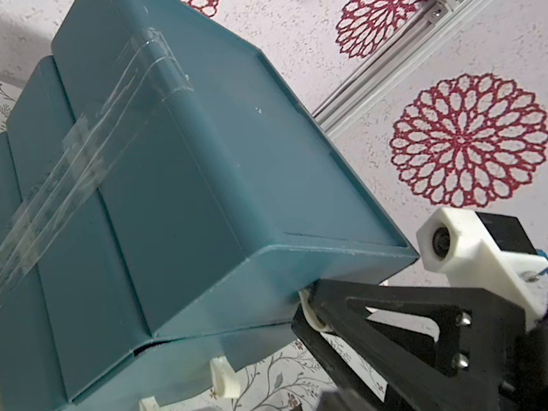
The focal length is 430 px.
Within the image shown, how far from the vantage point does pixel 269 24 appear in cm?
67.1

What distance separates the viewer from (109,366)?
203 mm

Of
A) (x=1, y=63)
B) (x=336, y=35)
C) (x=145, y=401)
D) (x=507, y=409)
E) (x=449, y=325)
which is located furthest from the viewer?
(x=336, y=35)

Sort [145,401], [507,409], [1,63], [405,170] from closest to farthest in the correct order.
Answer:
1. [507,409]
2. [145,401]
3. [1,63]
4. [405,170]

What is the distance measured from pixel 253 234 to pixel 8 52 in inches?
18.16

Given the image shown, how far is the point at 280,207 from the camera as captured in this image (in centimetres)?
20.0

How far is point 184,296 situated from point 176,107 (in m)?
0.082

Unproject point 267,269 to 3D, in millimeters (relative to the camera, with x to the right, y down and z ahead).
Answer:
(-4, 25, 193)

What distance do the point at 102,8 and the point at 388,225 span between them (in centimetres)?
21.9

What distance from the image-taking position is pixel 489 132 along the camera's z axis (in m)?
0.797

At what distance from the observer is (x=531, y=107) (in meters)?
0.773

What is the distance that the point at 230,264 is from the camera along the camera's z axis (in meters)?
0.176

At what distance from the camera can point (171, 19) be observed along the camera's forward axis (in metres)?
0.254

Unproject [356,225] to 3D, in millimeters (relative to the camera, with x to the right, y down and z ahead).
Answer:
(41, 9, 262)

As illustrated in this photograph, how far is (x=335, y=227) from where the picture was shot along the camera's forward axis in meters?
0.234

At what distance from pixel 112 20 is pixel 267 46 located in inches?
19.75

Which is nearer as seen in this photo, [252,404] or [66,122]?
[66,122]

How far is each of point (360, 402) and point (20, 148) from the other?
0.881 ft

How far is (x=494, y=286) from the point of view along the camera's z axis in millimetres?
281

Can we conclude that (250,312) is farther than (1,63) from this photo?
No

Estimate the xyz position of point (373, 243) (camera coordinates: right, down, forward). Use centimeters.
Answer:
(4.9, 1.8, 26.3)

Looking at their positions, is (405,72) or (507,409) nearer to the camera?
(507,409)

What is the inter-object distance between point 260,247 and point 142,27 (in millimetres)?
132
